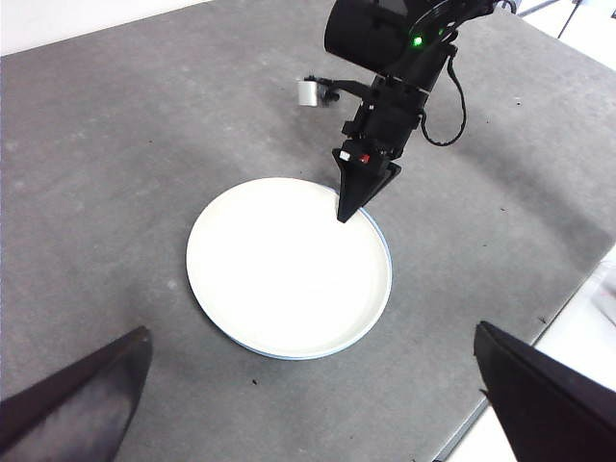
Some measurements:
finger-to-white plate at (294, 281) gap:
34.2 cm
